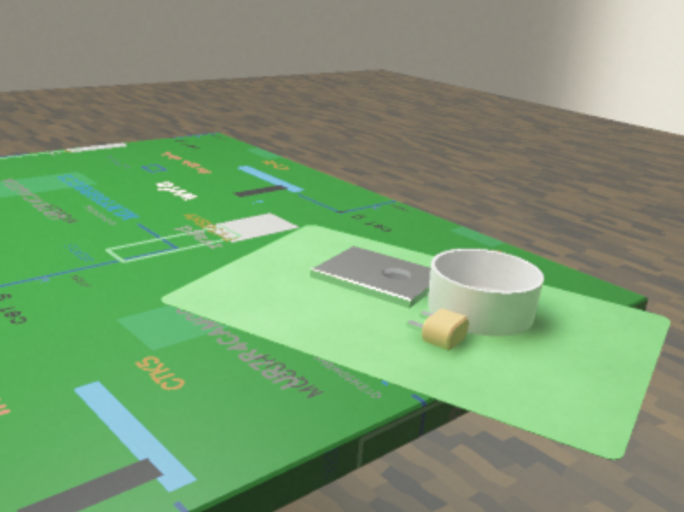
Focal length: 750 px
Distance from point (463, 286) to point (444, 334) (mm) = 48
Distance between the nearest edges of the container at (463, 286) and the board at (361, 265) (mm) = 5
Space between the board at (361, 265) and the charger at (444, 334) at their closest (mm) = 28
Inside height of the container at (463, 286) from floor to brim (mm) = 33
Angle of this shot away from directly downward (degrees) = 68
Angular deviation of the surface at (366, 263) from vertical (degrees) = 90
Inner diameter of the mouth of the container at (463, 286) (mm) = 87
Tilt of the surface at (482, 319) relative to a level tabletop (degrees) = 87
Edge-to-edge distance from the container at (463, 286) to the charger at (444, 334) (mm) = 6
